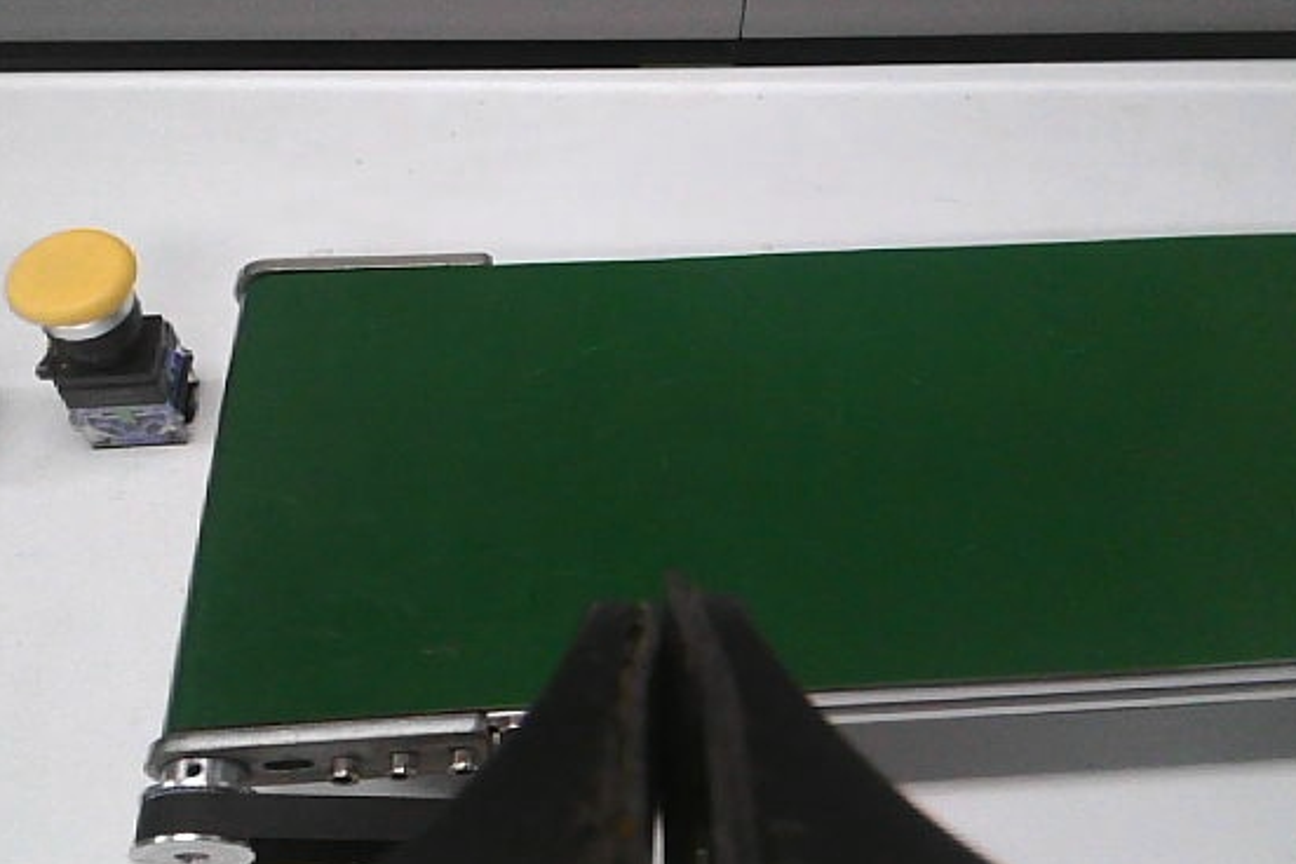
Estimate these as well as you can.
the depth at the yellow button seen at <76, 275>?
A) 527 mm
B) 779 mm
C) 356 mm
C)

What's the actual width across the yellow button seen at <76, 275>?
A) 19 mm
B) 37 mm
B)

